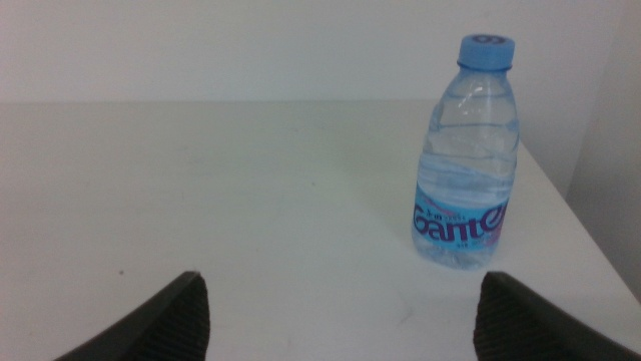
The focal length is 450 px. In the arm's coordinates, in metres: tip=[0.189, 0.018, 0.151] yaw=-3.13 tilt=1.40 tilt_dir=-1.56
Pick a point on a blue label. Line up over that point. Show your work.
Blue label: pixel (459, 229)
Spot straight below the gripper: below the picture
Gap right in the picture ≈ 0.087 m
Gap up in the picture ≈ 0.171 m
Picture right, in the arm's axes = (cos(yaw), sin(yaw)) = (cos(-3.13), sin(-3.13)) = (-1.000, -0.012)
Picture up, in the arm's axes = (-sin(yaw), cos(yaw)) = (0.012, -1.000)
Move = gap right × picture right + gap up × picture up = 0.087 × (-1.000, -0.012) + 0.171 × (0.012, -1.000) = (-0.085, -0.172) m
Target = tip + move = (0.189, 0.018) + (-0.085, -0.172) = (0.104, -0.154) m
Distance to move = √((-0.085)² + (-0.172)²) = 0.192 m
Already lined up (within 0.02 m)? 0.192 ≥ 0.02, so no
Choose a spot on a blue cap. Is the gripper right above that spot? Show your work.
Blue cap: pixel (486, 54)
Spot straight below the gripper: below the picture
Gap right in the picture ≈ 0.089 m
Gap up in the picture ≈ 0.178 m
Picture right, in the arm's axes = (cos(yaw), sin(yaw)) = (cos(-3.13), sin(-3.13)) = (-1.000, -0.012)
Picture up, in the arm's axes = (-sin(yaw), cos(yaw)) = (0.012, -1.000)
Move = gap right × picture right + gap up × picture up = 0.089 × (-1.000, -0.012) + 0.178 × (0.012, -1.000) = (-0.087, -0.179) m
Target = tip + move = (0.189, 0.018) + (-0.087, -0.179) = (0.102, -0.161) m
Distance to move = √((-0.087)² + (-0.179)²) = 0.199 m
Lined up (within 0.02 m)? 0.199 ≥ 0.02, so no
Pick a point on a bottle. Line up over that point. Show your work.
Bottle: pixel (468, 156)
Spot straight below the gripper: below the picture
Gap right in the picture ≈ 0.087 m
Gap up in the picture ≈ 0.175 m
Picture right, in the arm's axes = (cos(yaw), sin(yaw)) = (cos(-3.13), sin(-3.13)) = (-1.000, -0.012)
Picture up, in the arm's axes = (-sin(yaw), cos(yaw)) = (0.012, -1.000)
Move = gap right × picture right + gap up × picture up = 0.087 × (-1.000, -0.012) + 0.175 × (0.012, -1.000) = (-0.085, -0.176) m
Target = tip + move = (0.189, 0.018) + (-0.085, -0.176) = (0.104, -0.158) m
Distance to move = √((-0.085)² + (-0.176)²) = 0.195 m
Already lined up (within 0.02 m)? 0.195 ≥ 0.02, so no
